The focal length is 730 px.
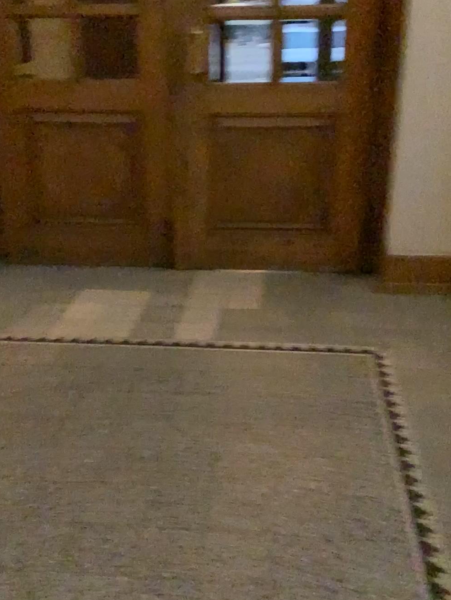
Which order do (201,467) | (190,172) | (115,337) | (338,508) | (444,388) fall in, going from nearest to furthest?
(338,508), (201,467), (444,388), (115,337), (190,172)

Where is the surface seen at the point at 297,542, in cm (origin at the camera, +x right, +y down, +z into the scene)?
(21, 71, 214)

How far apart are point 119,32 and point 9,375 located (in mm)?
1957

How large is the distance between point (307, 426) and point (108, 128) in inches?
86.4

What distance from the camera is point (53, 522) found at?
2201 millimetres

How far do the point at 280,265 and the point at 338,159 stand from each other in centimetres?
70

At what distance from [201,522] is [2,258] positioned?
2635 millimetres

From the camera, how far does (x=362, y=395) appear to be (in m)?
2.91

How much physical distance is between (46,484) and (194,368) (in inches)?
36.9

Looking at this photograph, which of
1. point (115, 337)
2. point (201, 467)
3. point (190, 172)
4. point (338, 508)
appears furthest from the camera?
point (190, 172)

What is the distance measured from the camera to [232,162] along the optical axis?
4.07 m

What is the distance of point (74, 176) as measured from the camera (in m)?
4.19

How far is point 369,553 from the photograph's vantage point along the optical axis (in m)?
2.09

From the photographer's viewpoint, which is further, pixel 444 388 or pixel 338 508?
pixel 444 388

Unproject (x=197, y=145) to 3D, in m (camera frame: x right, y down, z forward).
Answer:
(-0.15, -0.86, 4.04)

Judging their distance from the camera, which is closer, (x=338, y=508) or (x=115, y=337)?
(x=338, y=508)

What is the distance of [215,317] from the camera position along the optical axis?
363 cm

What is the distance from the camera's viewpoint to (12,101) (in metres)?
4.00

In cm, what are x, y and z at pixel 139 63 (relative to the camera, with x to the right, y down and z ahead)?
(-46, -128, 390)

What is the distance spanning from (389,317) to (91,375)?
1.52m

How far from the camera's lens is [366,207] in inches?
163

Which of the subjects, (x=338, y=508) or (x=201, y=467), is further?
(x=201, y=467)

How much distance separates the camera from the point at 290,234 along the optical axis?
4.20 meters
